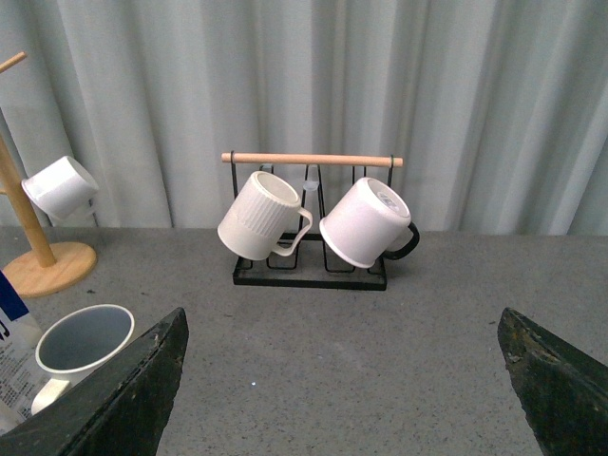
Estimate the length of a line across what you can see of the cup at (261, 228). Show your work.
Physical span ≈ 11.6 cm
Edge pixels: (243, 257), (290, 186)
Apparent span = √((290 − 243)² + (257 − 186)²) = 85 px
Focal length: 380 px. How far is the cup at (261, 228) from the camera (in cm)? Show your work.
Depth = focal length × physical span ÷ apparent span = 380 × 11.6 ÷ 85 = 51.9 cm
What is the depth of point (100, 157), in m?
0.62
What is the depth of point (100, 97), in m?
0.56
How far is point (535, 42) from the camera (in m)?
0.56
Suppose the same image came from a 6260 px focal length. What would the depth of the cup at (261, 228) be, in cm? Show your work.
Depth = focal length × physical span ÷ apparent span = 6260 × 11.6 ÷ 85 = 854.3 cm
